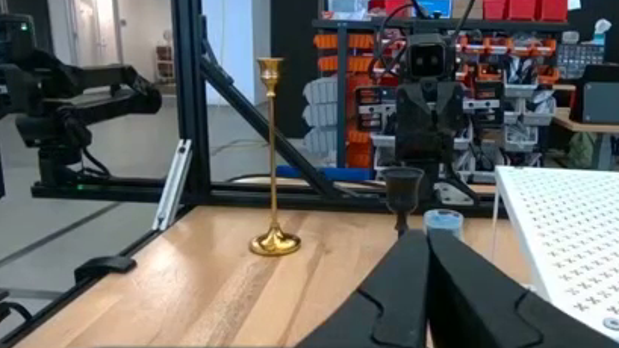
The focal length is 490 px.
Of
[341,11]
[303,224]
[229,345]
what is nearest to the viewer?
[229,345]

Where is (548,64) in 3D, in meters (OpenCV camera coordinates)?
(1.090, -0.501, 2.102)

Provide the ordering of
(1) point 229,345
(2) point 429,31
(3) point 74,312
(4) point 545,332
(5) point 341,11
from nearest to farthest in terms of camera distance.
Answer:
1. (4) point 545,332
2. (1) point 229,345
3. (3) point 74,312
4. (2) point 429,31
5. (5) point 341,11

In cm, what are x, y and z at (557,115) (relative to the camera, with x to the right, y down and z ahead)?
(114.4, -26.9, 212.6)

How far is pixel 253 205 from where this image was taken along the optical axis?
2.666 ft

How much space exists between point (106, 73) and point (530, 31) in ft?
5.938

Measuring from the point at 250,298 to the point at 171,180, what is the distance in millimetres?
308

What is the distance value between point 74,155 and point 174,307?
0.454 m

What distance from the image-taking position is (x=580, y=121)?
81.12 inches

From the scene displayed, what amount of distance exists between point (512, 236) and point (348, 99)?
85.29 inches

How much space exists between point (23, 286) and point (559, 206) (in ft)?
8.064

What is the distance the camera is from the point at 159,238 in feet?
2.285

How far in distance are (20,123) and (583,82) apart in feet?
6.782

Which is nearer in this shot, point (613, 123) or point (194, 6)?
point (194, 6)

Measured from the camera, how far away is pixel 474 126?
223.3cm

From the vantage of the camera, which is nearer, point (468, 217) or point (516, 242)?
point (516, 242)

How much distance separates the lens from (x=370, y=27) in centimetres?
258.3

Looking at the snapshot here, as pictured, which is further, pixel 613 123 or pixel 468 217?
pixel 613 123

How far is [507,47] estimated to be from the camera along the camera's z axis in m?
2.093

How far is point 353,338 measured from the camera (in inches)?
2.38

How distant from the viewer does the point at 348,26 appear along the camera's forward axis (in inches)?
102.28

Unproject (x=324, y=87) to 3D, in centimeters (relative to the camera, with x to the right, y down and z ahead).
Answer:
(9.6, -50.0, 282.7)

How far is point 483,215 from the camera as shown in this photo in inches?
29.19
